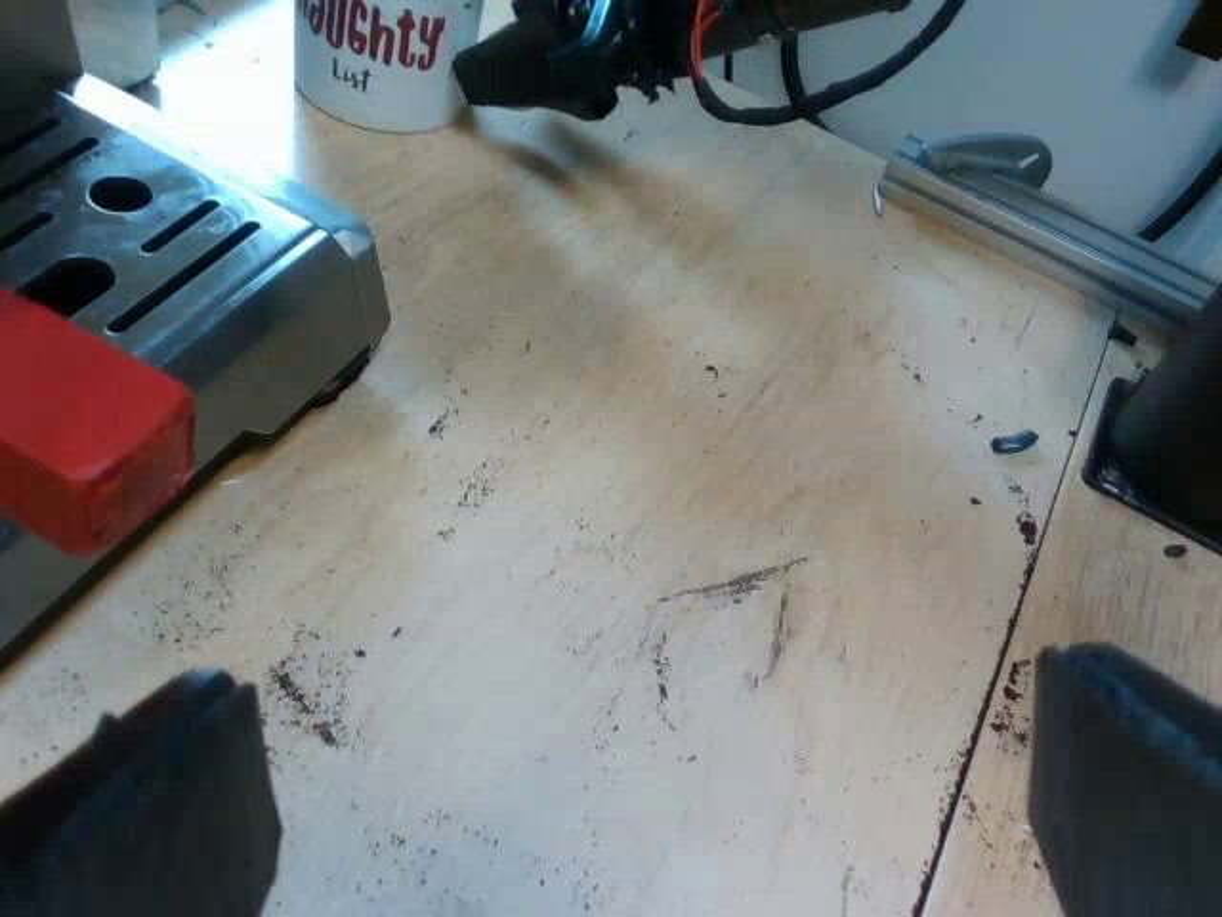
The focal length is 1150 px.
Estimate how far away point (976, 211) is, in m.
0.578
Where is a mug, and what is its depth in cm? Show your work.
Pixel: (382, 69)
Edges: (294, 66), (451, 66)
Span in the image = 451 - 294 = 157 px
Physical span: about 6.9 cm
Depth = focal length * physical span / span in the image = 1150 * 6.9 / 157 = 50.5 cm
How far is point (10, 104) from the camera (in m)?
0.380
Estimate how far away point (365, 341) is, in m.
0.412
